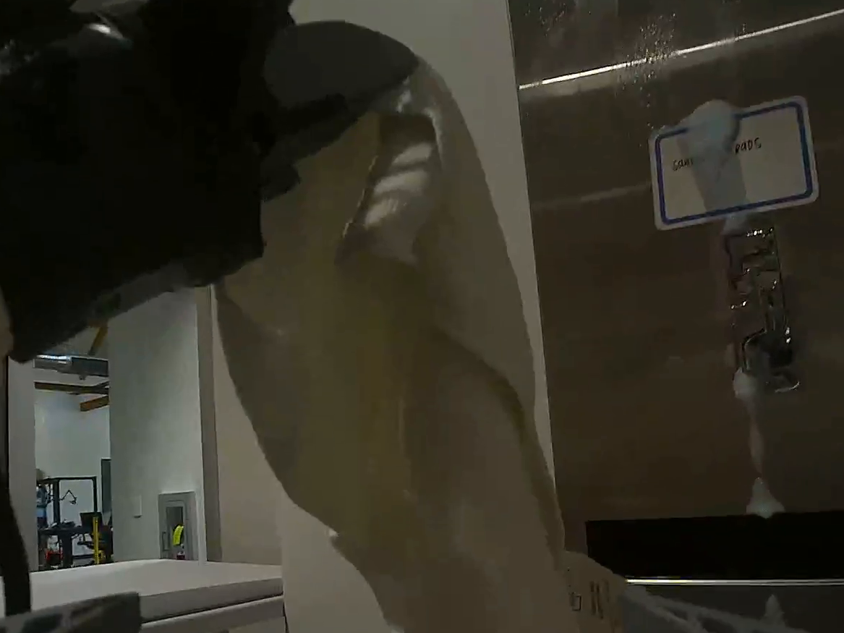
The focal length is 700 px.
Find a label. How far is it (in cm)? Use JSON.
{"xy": [735, 165], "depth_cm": 35.7}
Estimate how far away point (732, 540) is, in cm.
35.3
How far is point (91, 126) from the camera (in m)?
0.15
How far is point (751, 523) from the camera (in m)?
0.35
